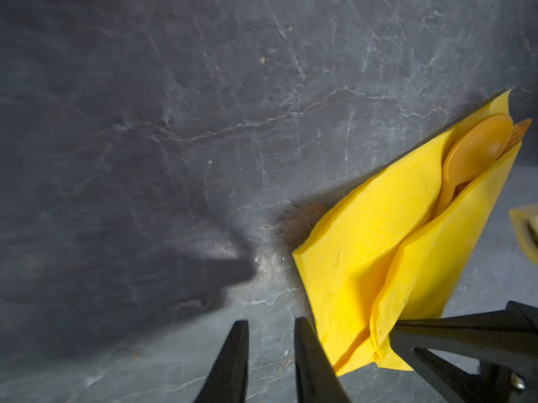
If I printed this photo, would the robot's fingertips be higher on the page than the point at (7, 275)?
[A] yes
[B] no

B

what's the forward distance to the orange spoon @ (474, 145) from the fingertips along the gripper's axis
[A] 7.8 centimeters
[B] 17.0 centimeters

A

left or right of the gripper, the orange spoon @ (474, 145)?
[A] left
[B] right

B

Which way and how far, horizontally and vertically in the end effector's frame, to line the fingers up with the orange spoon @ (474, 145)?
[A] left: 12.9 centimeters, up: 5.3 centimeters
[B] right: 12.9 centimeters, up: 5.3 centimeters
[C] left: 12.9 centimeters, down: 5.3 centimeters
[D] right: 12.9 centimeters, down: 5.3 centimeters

B

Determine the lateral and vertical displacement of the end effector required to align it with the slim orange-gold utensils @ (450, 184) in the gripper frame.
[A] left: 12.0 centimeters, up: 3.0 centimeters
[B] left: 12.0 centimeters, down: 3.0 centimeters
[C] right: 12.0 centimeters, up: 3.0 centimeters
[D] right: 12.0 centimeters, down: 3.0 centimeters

C

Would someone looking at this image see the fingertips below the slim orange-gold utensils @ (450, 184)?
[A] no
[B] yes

B

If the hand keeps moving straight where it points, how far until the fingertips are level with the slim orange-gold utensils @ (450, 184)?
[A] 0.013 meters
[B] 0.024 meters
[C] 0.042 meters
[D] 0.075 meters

D

